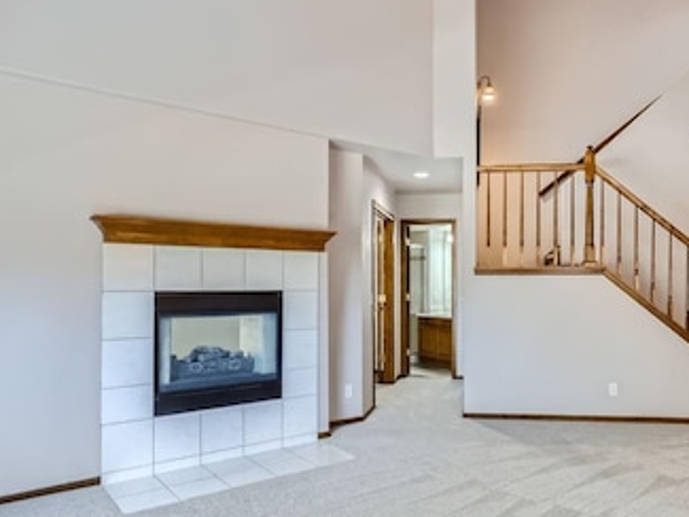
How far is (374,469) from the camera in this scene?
348 cm

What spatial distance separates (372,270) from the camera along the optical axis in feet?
17.7

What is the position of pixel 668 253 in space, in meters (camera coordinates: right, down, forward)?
(3.25, -0.05, 5.00)

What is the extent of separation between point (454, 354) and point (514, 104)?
331 centimetres

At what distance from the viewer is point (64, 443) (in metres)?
3.30

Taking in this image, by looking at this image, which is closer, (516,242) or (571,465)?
(571,465)

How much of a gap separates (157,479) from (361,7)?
3778mm

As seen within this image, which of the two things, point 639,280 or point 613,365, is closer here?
point 613,365

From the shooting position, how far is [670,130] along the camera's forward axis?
5.47m

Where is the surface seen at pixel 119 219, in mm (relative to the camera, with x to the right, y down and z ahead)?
(-1285, -218, 3401)

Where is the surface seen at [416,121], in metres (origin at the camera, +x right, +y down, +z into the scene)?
(0.67, -1.19, 4.76)

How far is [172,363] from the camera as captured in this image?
143 inches

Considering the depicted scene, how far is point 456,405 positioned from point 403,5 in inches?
147

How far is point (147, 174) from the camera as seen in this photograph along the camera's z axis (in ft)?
11.9

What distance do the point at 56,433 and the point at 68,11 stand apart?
7.90 feet

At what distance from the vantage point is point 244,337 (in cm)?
400

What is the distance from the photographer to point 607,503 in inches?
107

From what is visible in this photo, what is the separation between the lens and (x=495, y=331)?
4773 millimetres

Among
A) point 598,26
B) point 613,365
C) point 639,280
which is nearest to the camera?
point 613,365

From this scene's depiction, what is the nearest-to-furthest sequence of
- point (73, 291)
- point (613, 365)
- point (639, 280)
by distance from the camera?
1. point (73, 291)
2. point (613, 365)
3. point (639, 280)

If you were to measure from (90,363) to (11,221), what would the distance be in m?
0.89

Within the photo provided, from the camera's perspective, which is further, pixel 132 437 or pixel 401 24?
pixel 401 24

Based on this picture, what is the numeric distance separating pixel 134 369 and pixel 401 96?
2987mm
